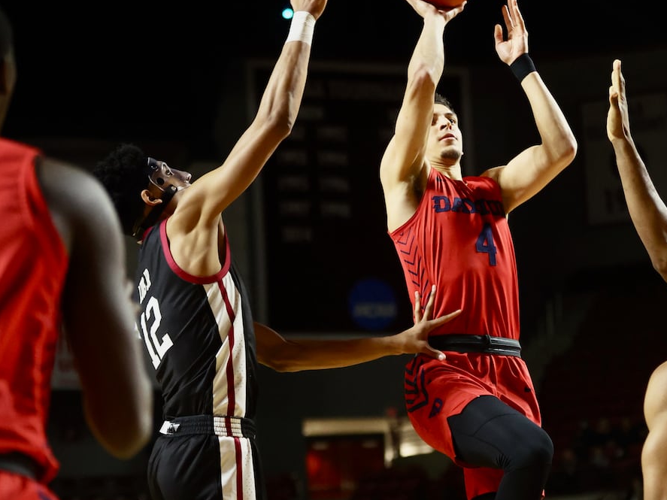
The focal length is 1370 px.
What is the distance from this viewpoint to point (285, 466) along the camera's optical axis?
2094 centimetres

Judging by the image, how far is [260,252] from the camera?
62.3 ft

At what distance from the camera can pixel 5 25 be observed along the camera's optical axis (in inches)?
102

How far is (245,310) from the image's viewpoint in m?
5.09

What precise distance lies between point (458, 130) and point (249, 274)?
1360 centimetres

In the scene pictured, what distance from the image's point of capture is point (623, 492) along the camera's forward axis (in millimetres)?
18062

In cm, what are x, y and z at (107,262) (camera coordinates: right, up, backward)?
(-41, -2, -253)

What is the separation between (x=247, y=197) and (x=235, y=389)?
14.4m

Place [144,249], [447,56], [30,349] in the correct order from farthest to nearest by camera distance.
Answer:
[447,56], [144,249], [30,349]

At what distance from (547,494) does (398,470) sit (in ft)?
8.29

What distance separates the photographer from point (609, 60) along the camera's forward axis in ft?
74.0

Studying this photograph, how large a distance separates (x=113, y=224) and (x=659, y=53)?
2089 cm

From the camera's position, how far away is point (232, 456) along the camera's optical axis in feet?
15.9

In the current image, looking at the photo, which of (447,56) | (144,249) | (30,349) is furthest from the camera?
(447,56)

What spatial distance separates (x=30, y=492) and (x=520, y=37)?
4.10 m

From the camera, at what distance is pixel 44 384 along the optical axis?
2.56 metres

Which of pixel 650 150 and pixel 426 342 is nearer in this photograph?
pixel 426 342

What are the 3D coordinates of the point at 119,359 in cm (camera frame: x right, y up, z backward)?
(-39, -20, -254)

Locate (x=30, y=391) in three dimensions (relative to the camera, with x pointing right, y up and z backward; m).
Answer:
(-0.55, -0.26, -2.51)

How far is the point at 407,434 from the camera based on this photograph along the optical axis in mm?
22524

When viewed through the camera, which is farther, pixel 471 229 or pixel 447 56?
pixel 447 56

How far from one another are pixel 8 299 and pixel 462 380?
9.94ft

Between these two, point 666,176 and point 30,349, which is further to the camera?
point 666,176
